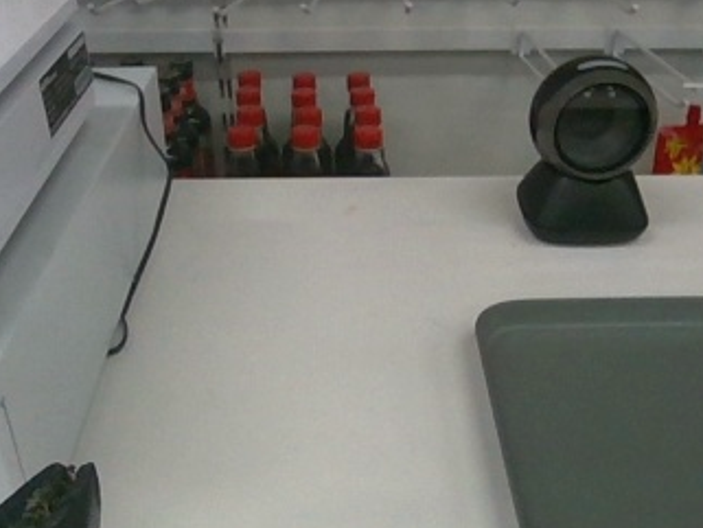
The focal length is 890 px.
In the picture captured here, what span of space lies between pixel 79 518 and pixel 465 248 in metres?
0.584

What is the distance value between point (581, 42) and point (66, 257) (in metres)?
0.897

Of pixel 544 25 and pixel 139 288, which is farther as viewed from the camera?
pixel 544 25

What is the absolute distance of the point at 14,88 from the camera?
439mm

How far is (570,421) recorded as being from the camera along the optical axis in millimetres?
485

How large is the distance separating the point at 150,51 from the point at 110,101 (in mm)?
557

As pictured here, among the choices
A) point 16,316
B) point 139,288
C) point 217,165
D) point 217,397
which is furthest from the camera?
point 217,165

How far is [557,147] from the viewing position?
0.649 m

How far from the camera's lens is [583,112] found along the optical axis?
0.643 meters

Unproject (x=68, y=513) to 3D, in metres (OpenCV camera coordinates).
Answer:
(-0.030, 0.027, 0.095)

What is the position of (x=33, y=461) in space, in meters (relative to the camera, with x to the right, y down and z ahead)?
(-0.140, 0.087, 0.391)

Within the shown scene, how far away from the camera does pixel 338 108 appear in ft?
3.648

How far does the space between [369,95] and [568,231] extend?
46.4 centimetres

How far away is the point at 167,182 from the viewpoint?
725mm

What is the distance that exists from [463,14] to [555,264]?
59.7 cm

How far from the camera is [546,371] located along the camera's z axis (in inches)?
20.74

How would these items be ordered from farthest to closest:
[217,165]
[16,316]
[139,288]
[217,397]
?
1. [217,165]
2. [139,288]
3. [217,397]
4. [16,316]

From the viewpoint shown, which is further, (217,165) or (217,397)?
(217,165)

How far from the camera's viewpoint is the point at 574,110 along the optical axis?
642 mm

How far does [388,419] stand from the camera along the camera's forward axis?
0.495 m

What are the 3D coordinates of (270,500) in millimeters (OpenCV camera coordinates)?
(-40, 118, 440)

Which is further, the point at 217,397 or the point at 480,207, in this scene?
the point at 480,207

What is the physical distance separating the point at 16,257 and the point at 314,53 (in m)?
0.795
